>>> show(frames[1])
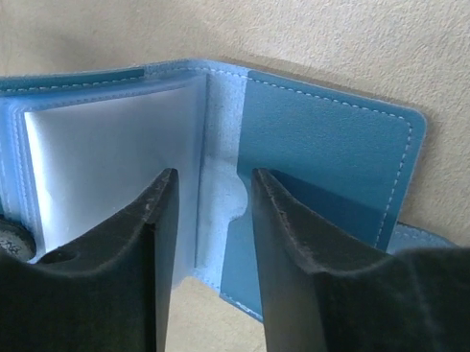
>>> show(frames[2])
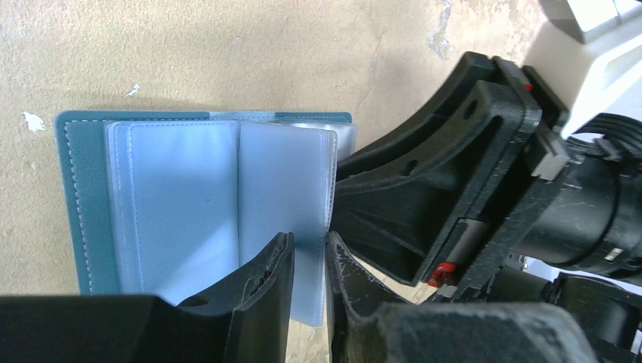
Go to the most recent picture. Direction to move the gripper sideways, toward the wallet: left.
